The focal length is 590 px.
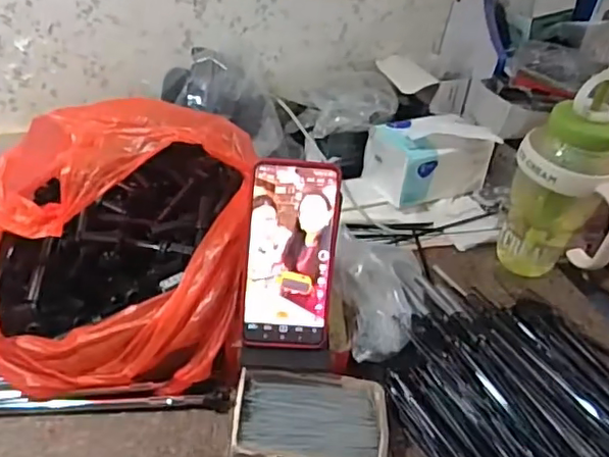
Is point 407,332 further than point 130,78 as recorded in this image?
No

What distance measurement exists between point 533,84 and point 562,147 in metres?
0.205

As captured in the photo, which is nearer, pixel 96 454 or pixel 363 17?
pixel 96 454

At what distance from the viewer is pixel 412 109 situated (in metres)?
0.879

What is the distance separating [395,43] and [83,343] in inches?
26.22

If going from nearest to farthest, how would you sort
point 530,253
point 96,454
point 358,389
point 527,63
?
point 96,454
point 358,389
point 530,253
point 527,63

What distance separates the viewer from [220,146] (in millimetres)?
547

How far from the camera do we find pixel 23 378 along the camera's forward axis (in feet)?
1.656

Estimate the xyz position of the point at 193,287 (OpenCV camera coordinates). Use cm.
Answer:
(-9.6, 5.1, 51.5)

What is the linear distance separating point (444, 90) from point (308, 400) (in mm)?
547

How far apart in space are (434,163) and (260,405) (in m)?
0.390

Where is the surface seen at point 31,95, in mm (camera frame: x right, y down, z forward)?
(-350, -171, 758)

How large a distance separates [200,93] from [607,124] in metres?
0.463

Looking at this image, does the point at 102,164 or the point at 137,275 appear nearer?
the point at 102,164

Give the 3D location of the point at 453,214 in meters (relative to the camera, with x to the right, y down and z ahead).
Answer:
(0.200, -0.019, 0.803)

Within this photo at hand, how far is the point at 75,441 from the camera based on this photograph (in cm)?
50.7

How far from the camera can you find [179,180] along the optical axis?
2.110ft

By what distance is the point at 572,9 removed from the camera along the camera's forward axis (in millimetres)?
874

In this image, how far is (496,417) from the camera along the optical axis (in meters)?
0.531

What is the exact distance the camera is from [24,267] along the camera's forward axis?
0.566m

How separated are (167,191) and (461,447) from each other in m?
0.388

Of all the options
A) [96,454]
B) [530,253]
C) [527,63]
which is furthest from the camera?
[527,63]

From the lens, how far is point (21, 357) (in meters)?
0.493
